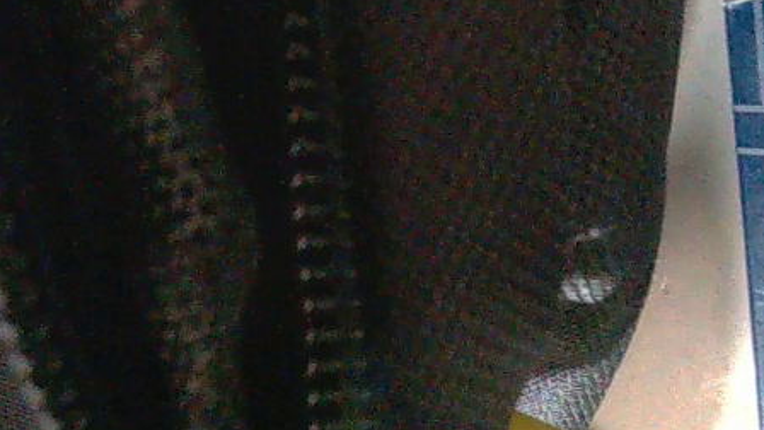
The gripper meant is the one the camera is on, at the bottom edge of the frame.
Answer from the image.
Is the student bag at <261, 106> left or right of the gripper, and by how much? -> Looks like 0.011 m to the left.
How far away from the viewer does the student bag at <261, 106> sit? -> The camera is 0.055 m from the student bag at <261, 106>.
